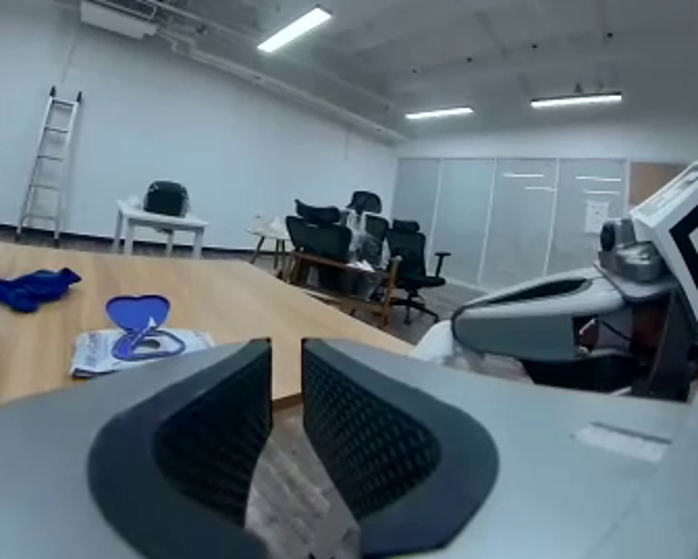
From the viewpoint of this shot, is the point at (412,194) under 20 m away? Answer yes or no.
Answer:
Yes
Please estimate how far the point at (250,121) lies from the point at (412,194).
Answer:
3.69 m
Has the point at (96,13) got more than 1 m of space between it and the camera? Answer yes or no.
Answer:
Yes
